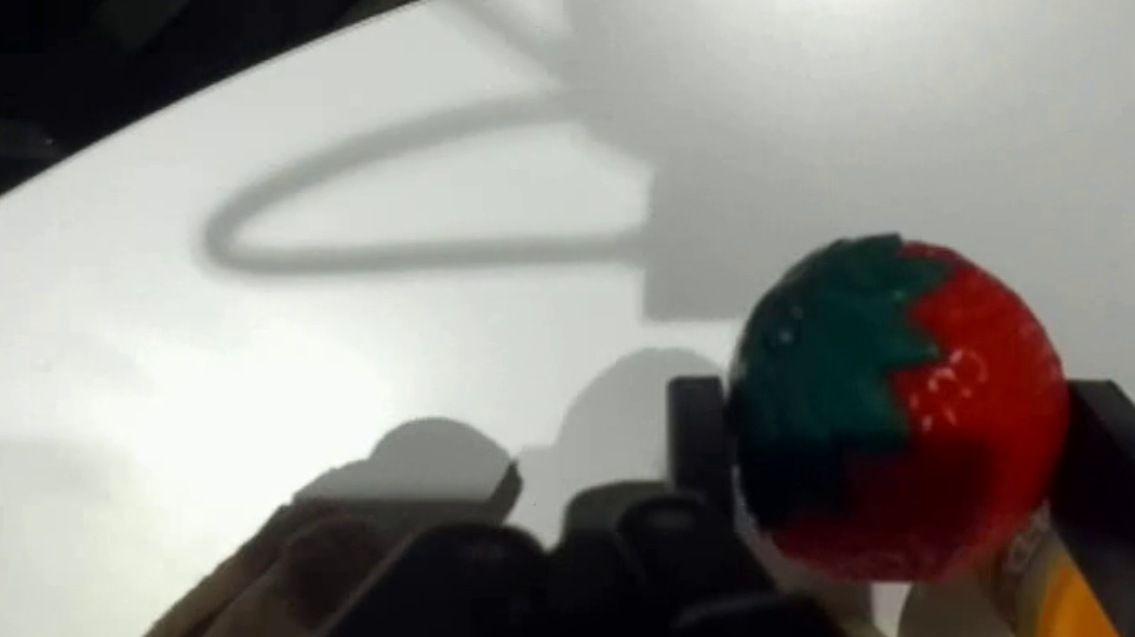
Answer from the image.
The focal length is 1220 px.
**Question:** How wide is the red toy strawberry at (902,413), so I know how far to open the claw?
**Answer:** The width across the red toy strawberry at (902,413) works out to 4.3 centimeters.

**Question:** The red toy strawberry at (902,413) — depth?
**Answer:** The camera sees the red toy strawberry at (902,413) at a depth of 14.5 centimeters.

